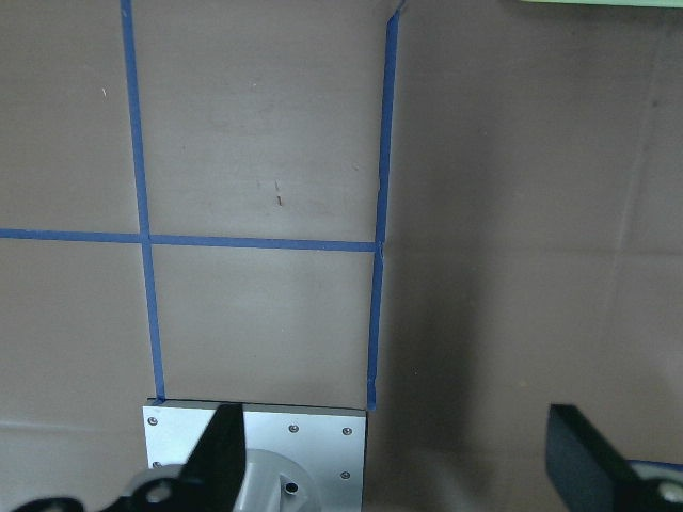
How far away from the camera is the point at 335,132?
1.542ft

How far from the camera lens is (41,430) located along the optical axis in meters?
0.582

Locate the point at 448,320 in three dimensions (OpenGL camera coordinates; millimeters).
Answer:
(103, -68, -520)

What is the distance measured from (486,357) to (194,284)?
316mm

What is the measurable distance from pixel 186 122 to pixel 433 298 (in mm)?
298

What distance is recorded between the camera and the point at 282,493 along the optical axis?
544 millimetres

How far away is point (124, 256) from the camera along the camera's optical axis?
0.515m

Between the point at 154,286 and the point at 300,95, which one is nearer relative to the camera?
the point at 300,95

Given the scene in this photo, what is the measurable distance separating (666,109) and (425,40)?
0.229 metres

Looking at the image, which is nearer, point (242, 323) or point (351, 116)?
point (351, 116)

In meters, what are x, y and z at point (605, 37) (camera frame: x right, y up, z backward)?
(0.225, 0.192, -0.437)

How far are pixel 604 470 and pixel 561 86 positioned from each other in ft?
1.373

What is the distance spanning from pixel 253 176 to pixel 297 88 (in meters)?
0.093

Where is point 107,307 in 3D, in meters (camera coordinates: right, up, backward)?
(-0.260, -0.056, -0.533)

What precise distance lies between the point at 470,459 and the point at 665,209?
1.096ft

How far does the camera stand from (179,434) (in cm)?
55.7

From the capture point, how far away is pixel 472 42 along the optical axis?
44.3 cm

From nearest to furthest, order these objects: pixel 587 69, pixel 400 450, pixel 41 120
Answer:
1. pixel 587 69
2. pixel 41 120
3. pixel 400 450

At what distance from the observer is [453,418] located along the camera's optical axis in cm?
55.2

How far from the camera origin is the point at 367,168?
18.84 inches

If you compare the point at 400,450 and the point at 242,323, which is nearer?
the point at 242,323

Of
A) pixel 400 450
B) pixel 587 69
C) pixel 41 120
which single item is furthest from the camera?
pixel 400 450

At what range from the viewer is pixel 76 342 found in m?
0.547
